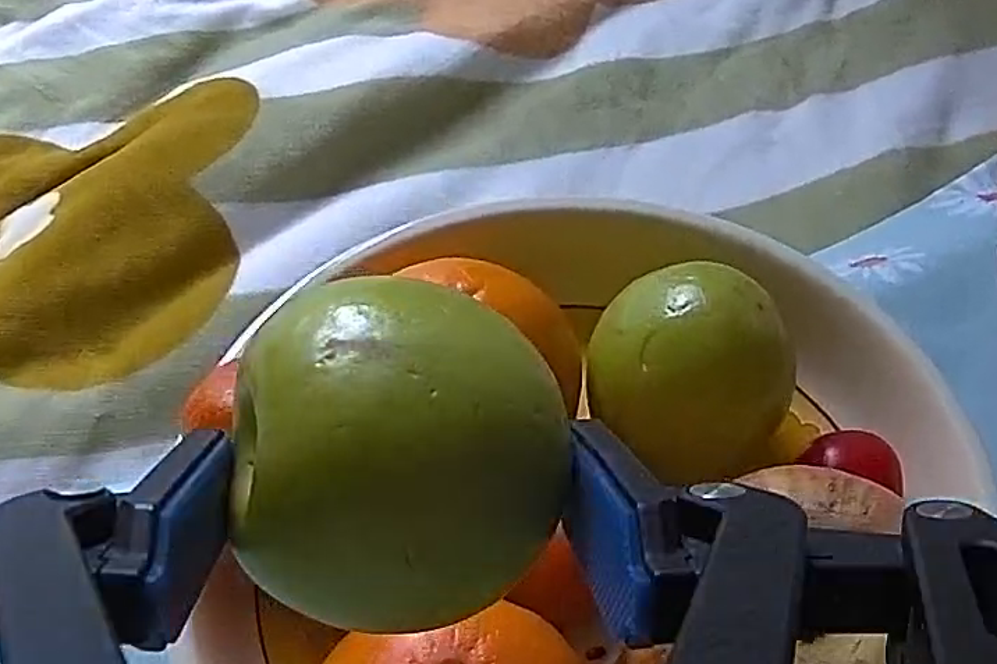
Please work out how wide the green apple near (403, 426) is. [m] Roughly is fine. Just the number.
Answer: 0.04
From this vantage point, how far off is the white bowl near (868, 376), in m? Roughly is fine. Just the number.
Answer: 0.26
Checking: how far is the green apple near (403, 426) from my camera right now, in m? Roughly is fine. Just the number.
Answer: 0.13
